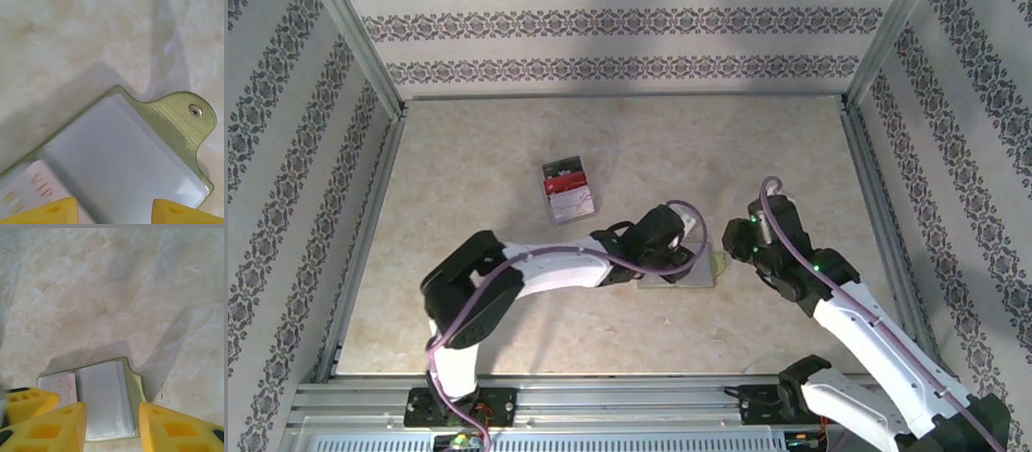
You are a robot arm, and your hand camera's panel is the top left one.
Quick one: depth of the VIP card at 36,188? 13.8 cm
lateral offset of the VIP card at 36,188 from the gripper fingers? Left 4.9 cm
